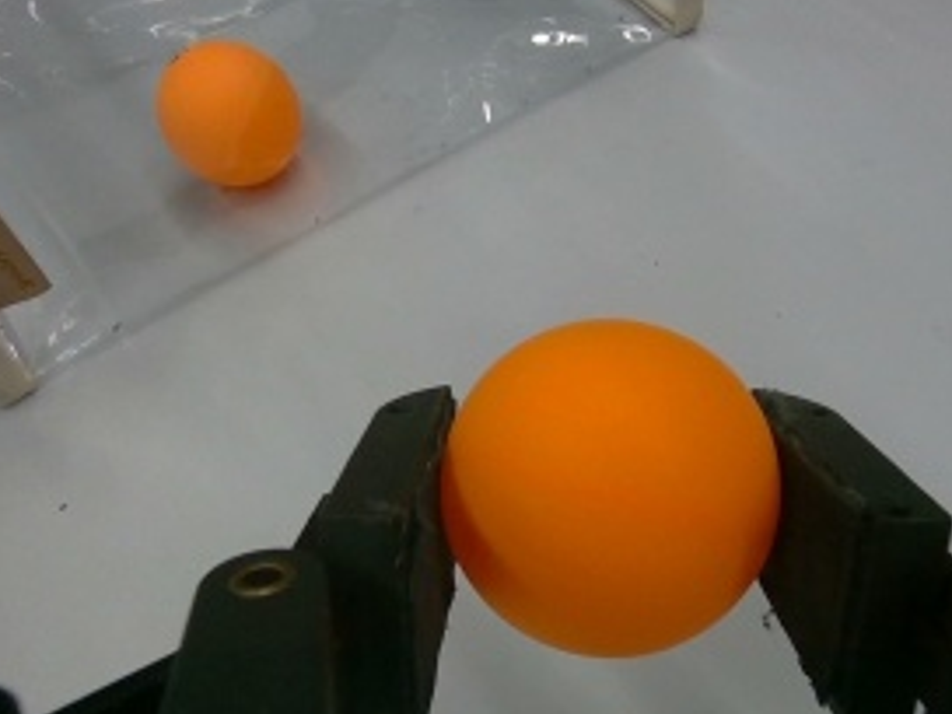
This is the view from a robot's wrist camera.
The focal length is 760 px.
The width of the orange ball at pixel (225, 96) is 4 cm.
